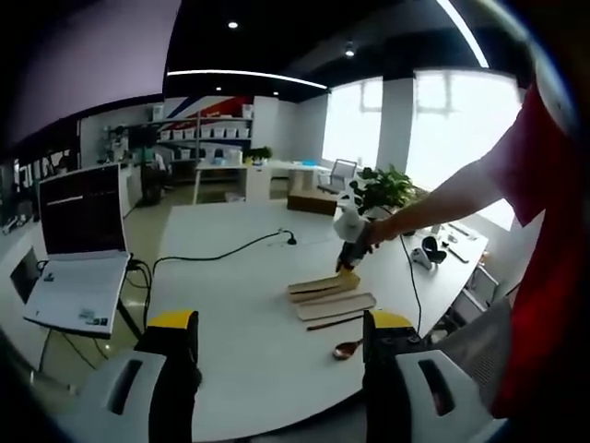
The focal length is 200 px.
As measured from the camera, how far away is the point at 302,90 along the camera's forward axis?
499.9 cm

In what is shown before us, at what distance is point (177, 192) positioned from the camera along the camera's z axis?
433.3cm

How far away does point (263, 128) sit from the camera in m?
5.452

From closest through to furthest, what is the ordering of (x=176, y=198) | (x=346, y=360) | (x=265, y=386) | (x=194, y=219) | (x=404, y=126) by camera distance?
(x=265, y=386) → (x=346, y=360) → (x=194, y=219) → (x=404, y=126) → (x=176, y=198)

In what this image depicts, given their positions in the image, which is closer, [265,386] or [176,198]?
[265,386]

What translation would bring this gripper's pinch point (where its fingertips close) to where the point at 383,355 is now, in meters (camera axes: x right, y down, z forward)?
(0.044, 0.007, -0.061)

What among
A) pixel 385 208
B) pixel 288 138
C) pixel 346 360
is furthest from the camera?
pixel 288 138

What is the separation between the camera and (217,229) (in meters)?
0.860

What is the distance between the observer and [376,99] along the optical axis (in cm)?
295.2

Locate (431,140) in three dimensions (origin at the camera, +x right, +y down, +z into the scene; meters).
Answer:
(2.080, -1.203, 2.088)

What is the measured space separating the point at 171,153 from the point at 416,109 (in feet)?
19.876

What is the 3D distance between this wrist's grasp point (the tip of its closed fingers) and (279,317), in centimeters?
36.9

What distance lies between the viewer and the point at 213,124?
4921 mm

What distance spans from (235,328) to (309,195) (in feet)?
3.109

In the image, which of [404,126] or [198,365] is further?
[404,126]

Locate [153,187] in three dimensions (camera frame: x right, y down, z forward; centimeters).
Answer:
(-311.9, -81.5, 364.2)

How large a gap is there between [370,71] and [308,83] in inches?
67.27

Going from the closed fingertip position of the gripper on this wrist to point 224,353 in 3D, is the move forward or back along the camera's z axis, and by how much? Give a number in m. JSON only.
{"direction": "forward", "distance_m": 0.202}

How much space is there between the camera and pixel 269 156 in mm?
3599

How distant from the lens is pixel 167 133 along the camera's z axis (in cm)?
452.0

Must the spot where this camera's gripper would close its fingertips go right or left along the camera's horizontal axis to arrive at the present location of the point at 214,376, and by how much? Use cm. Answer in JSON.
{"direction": "left", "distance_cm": 14.2}

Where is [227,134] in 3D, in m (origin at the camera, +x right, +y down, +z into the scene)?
(-1.817, -2.604, 5.093)

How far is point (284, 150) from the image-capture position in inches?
232.76

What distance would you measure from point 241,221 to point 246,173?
2.292 meters

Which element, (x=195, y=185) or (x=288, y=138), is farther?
(x=288, y=138)

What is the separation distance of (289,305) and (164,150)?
19.783ft

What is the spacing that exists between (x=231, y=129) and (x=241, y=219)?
5.134 m
